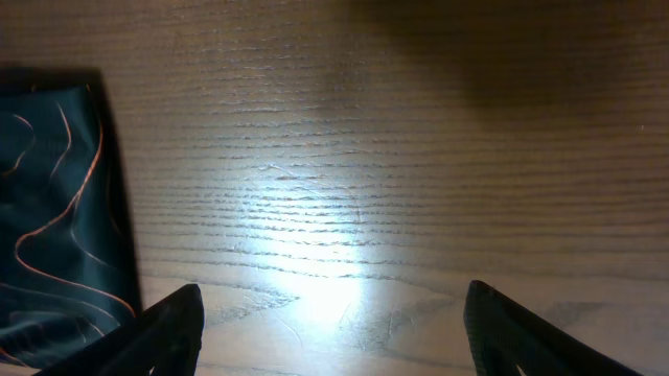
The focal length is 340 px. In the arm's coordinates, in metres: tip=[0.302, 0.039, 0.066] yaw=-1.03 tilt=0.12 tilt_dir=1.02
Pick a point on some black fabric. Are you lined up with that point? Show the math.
Black fabric: at (68, 276)
Where the gripper would land: (341, 206)
Error right in the picture: about -0.152 m
Error up in the picture: about -0.044 m
Picture right, in the arm's axes = (cos(yaw), sin(yaw)) = (cos(-1.03), sin(-1.03)) = (0.515, -0.857)
Picture up, in the arm's axes = (-sin(yaw), cos(yaw)) = (0.857, 0.515)
Move = error right * picture right + error up * picture up = -0.152 * (0.515, -0.857) + (-0.044) * (0.857, 0.515) = (-0.116, 0.108) m
Goal = tip + move = (0.302, 0.039) + (-0.116, 0.108) = (0.186, 0.147) m
Distance to move = sqrt((-0.116)^2 + 0.108^2) = 0.158 m
Lined up (within 0.02 m)? 0.158 >= 0.02, so no
